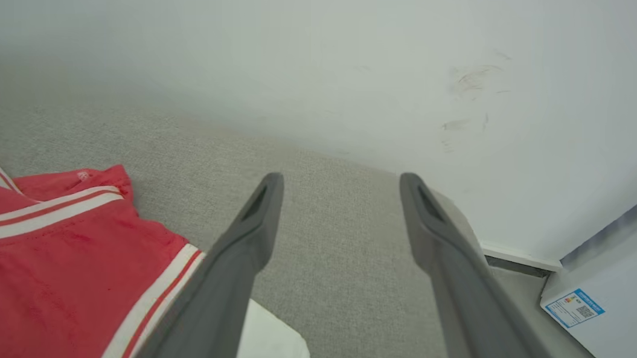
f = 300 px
**Question:** Calculate the distance from the white wall at x=375, y=40 to the blue label at x=577, y=306.
**Answer:** Around 32.0 inches

**Question:** From the camera, how far is the white wall at x=375, y=40?
**Answer:** Around 17.6 inches

**Question:** which of the blue label at x=577, y=306 and the spot at x=156, y=288 does the camera see from farther away
**Answer:** The blue label at x=577, y=306

**Question:** Distance from camera: which is greater, the spot at x=33, y=180 or the spot at x=517, y=218?
**Answer:** The spot at x=517, y=218

**Question:** Could you check if the spot at x=163, y=183 is closer to the camera than 8 inches? Return a boolean.
**Answer:** False

